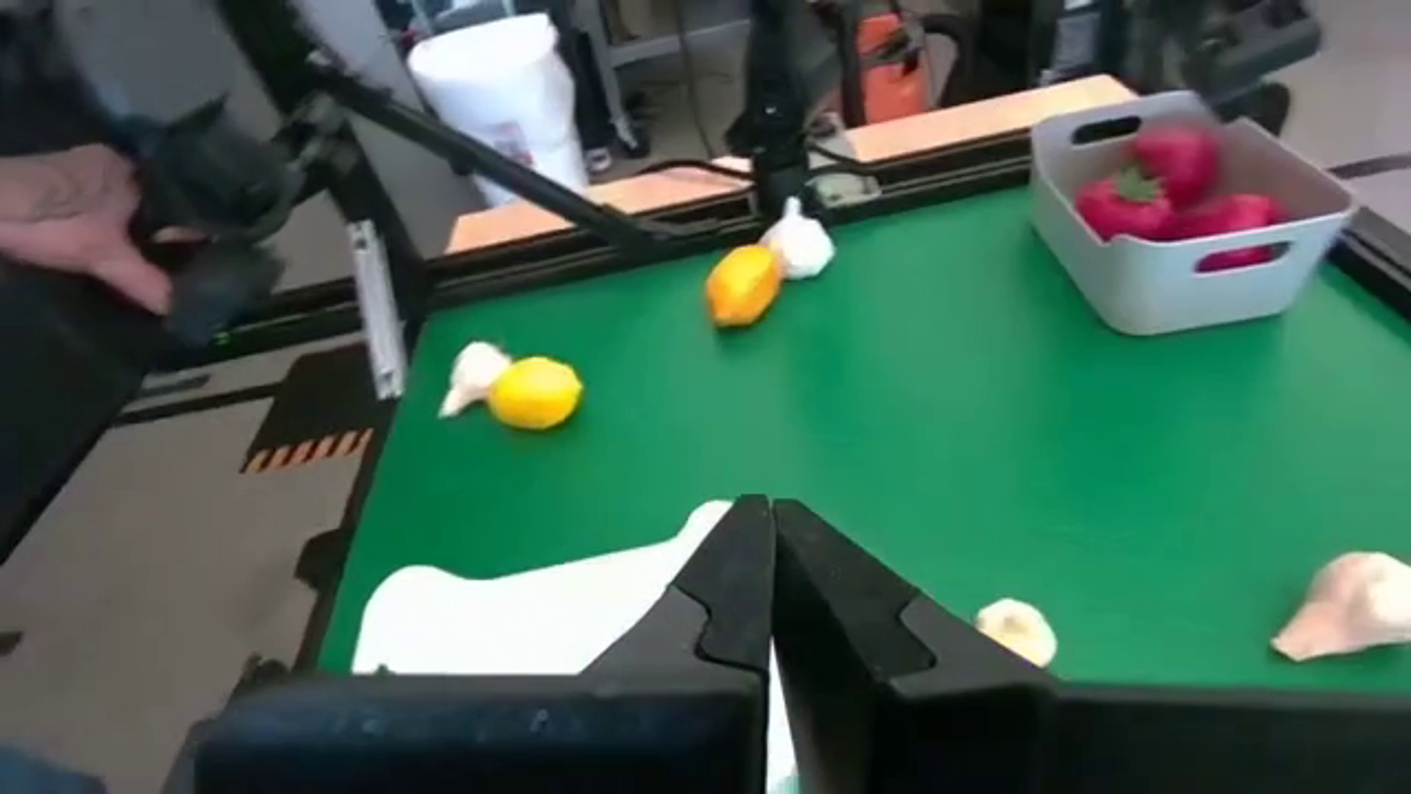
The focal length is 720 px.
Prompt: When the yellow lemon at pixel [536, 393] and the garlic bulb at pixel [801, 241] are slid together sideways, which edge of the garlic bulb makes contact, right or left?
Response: left

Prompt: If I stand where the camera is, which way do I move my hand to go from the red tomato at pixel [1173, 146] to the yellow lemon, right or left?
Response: left

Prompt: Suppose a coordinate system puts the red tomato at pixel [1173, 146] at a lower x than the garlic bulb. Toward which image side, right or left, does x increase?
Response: left

